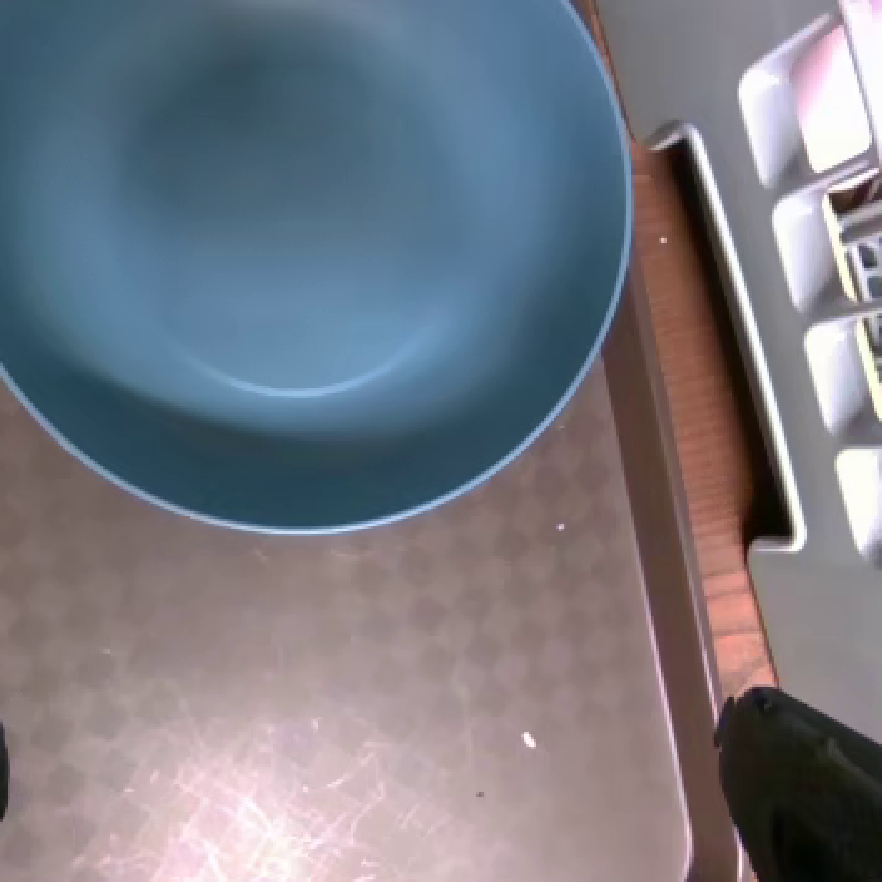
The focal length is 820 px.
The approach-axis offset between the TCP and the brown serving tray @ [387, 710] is six inches.
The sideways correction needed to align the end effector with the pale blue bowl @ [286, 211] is one inch left.
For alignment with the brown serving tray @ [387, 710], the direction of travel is right.
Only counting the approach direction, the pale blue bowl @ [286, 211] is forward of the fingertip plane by nine inches.
